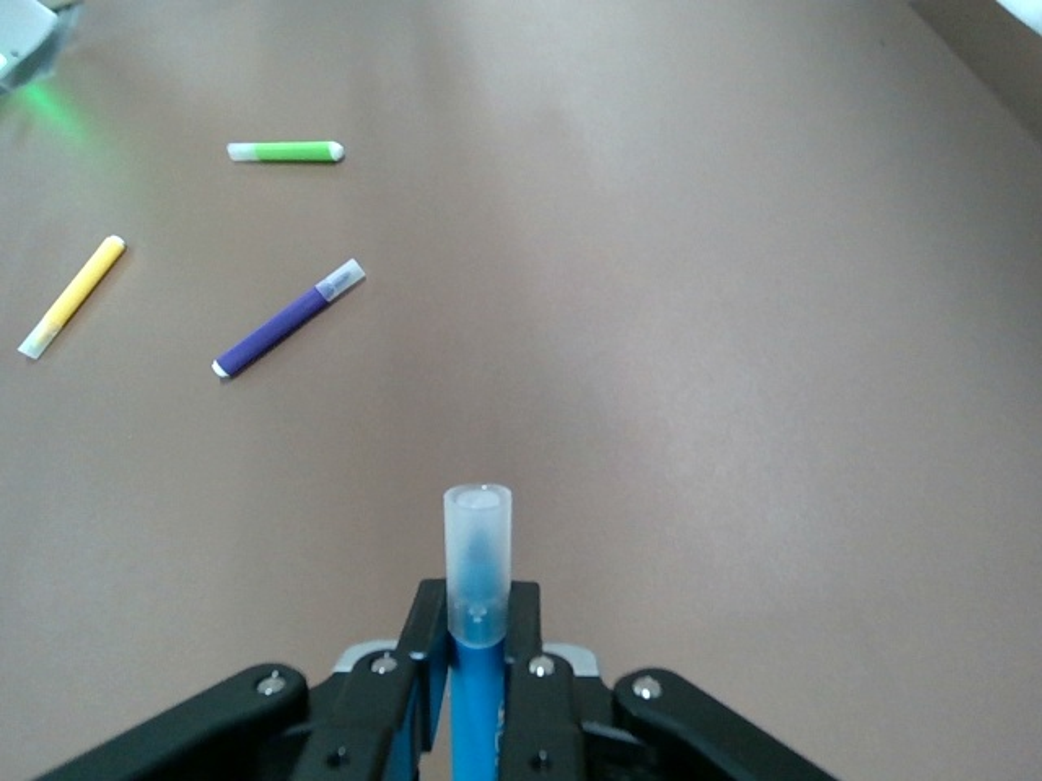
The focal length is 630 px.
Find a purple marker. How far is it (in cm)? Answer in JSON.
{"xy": [349, 275], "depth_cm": 47.2}
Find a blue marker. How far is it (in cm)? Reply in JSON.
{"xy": [476, 508], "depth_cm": 14.7}
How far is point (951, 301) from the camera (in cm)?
33.4
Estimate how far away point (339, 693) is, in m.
0.113
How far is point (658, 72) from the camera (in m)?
0.487
